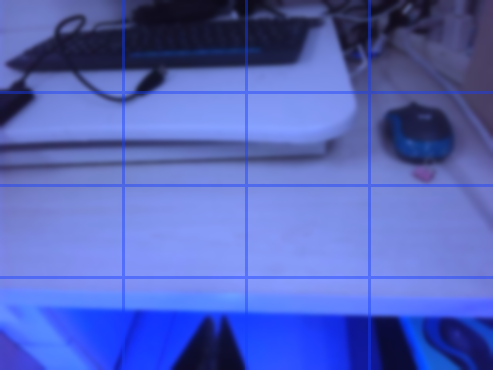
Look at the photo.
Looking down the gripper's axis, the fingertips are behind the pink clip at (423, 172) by 0.230 meters.
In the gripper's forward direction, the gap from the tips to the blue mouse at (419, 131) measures 0.258 meters.
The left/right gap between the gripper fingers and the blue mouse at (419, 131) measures 0.166 meters right.
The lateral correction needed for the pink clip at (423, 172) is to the right.
